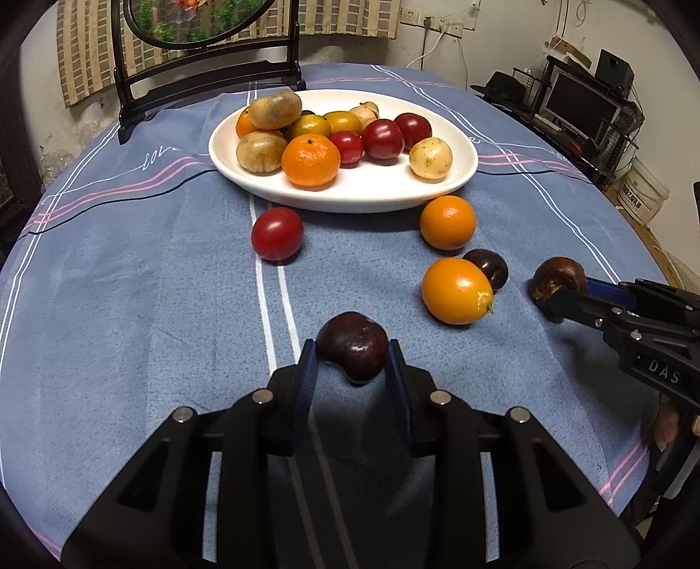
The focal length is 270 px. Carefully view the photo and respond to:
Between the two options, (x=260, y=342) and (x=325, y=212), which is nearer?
(x=260, y=342)

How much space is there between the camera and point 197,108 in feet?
1.110

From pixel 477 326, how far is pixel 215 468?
15.4cm

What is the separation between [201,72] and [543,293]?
49.23 inches

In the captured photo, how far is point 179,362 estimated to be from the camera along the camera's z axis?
0.114 meters

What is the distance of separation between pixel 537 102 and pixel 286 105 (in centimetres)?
167.4

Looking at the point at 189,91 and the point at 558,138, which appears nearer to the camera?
the point at 189,91

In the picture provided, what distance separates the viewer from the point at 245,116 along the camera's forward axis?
0.205 meters

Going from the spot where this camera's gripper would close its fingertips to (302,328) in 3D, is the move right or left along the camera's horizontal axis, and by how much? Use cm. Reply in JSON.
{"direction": "left", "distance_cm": 2.4}

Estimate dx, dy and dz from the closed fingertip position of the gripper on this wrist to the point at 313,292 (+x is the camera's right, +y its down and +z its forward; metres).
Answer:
(-0.020, -0.027, 0.019)

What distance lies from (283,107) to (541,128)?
1.129 meters

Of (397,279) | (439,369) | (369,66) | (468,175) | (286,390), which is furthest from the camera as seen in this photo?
(369,66)

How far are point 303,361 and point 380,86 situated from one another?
0.512 metres

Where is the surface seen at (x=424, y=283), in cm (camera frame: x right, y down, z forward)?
(3.8, 0.3, 13.5)

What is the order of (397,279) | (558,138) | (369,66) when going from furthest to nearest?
1. (558,138)
2. (369,66)
3. (397,279)

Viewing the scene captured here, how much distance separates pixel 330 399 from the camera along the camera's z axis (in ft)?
0.376

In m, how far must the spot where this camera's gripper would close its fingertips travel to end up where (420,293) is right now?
0.054

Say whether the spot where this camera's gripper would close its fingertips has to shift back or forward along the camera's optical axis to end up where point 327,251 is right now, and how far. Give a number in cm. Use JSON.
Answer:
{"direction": "forward", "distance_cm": 3.8}

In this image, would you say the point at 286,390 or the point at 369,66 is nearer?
the point at 286,390

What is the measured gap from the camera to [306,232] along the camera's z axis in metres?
0.175

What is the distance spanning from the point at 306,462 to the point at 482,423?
0.245ft

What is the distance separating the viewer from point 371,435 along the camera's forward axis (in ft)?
0.346

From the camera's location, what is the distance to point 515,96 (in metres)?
0.871

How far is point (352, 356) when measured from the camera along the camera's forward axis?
0.105 metres

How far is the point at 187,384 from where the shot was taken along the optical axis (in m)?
0.108

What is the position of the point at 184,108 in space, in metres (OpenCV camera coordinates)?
(-0.299, -0.305, 0.346)

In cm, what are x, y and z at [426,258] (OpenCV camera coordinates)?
(5.0, -1.3, 17.1)
